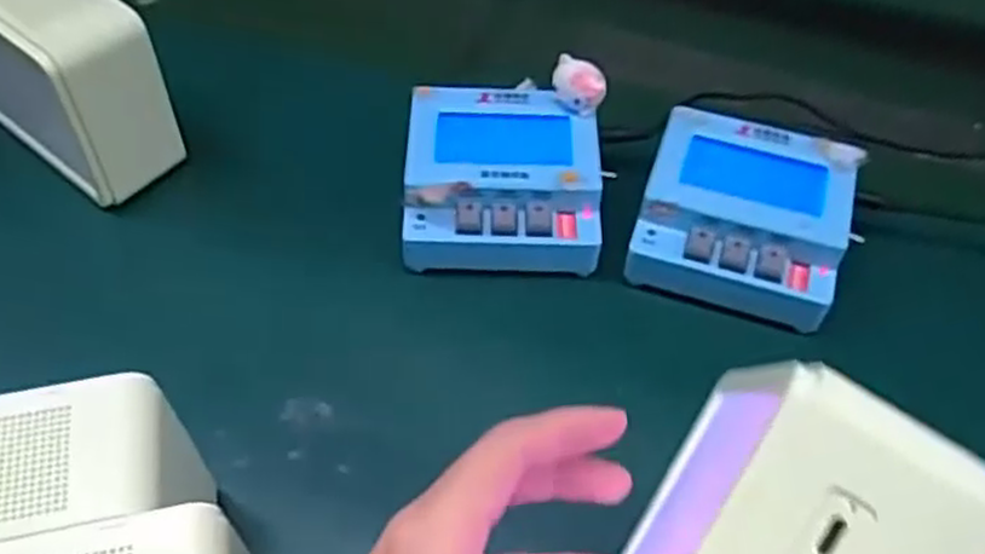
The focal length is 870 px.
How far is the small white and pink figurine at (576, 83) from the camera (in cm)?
46.9
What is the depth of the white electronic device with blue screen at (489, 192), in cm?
47.4
